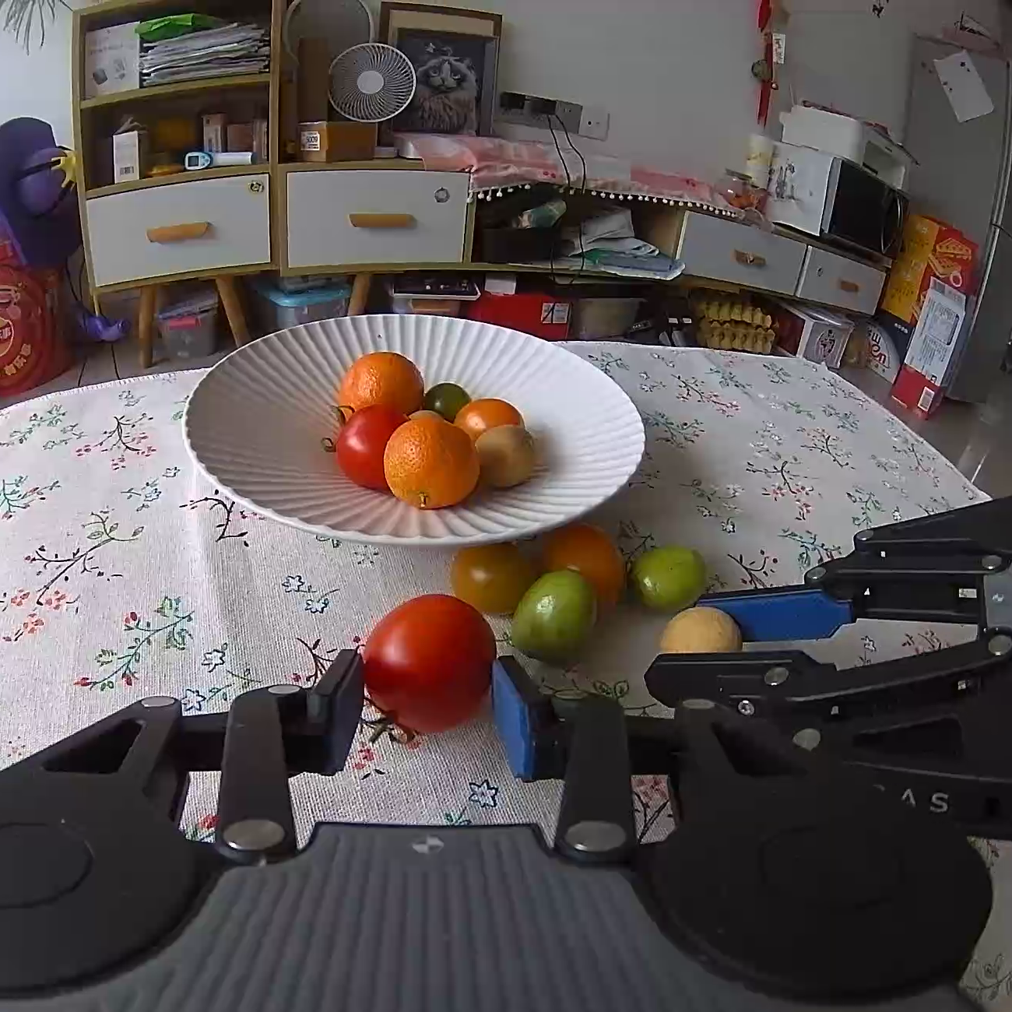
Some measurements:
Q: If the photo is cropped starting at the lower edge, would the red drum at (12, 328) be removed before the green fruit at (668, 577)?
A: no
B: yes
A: A: no
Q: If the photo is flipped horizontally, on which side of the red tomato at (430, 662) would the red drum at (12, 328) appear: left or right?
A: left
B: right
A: B: right
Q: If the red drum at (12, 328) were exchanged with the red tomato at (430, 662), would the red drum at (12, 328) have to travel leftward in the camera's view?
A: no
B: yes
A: A: no
